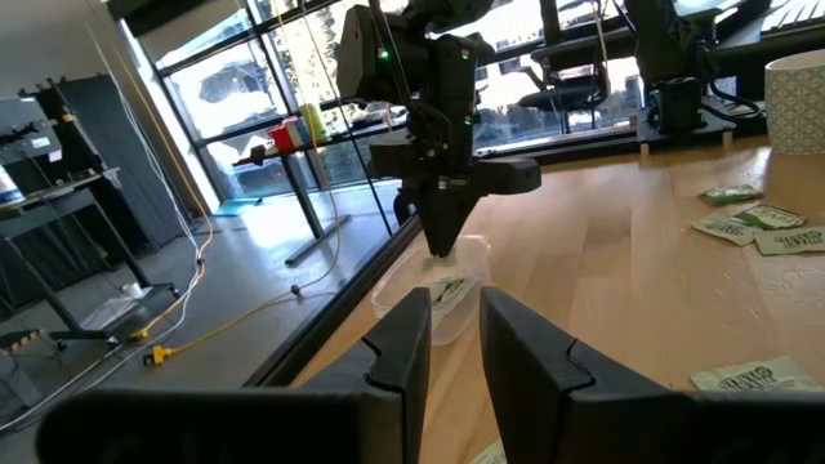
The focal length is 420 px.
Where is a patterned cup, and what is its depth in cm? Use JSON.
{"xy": [794, 72], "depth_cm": 46.6}
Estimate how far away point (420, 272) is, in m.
0.462
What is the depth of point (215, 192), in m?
4.311
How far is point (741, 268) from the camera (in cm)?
35.8
